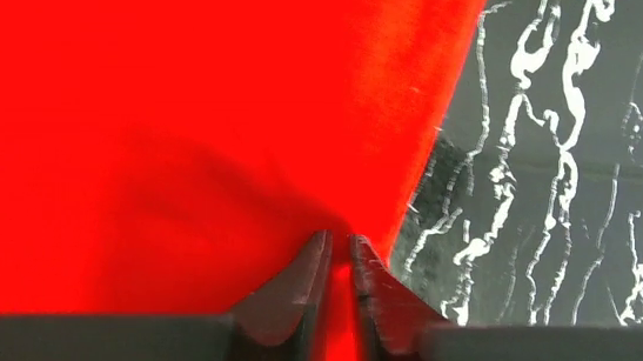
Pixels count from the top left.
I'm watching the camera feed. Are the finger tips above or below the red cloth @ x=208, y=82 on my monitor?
below
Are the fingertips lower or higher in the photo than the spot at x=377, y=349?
higher
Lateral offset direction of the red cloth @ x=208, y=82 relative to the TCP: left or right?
left
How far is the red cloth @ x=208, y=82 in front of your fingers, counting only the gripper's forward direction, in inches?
approx. 0.9 inches
